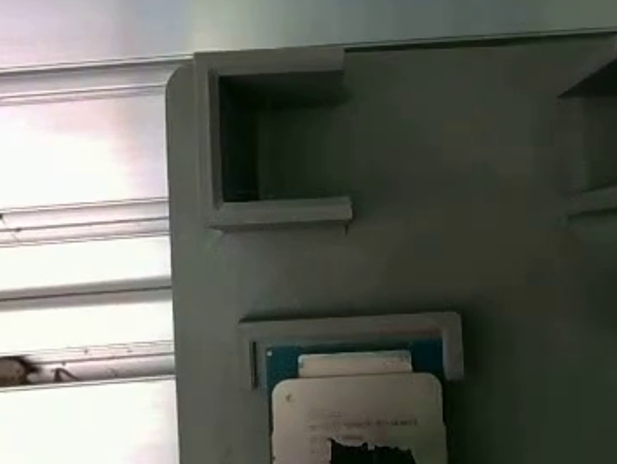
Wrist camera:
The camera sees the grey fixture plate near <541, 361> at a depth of 0.187m.
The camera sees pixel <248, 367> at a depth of 0.176m.
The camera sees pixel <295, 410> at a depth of 0.173m.
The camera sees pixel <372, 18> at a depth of 0.194m.
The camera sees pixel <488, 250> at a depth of 0.187m.
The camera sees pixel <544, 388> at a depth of 0.187m.
